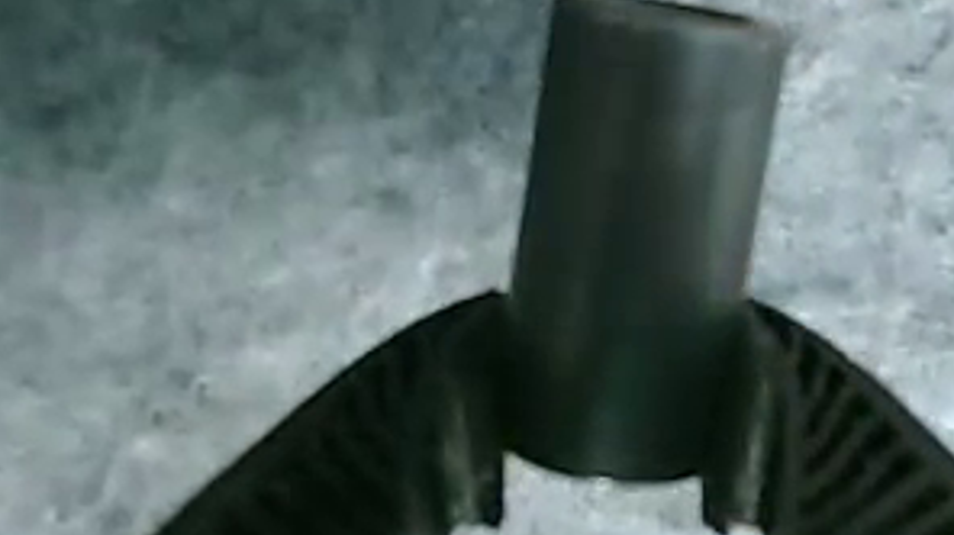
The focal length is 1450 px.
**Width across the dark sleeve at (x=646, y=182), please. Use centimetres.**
2

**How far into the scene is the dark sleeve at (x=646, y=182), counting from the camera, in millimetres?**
112

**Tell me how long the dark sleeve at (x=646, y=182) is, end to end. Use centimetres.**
4

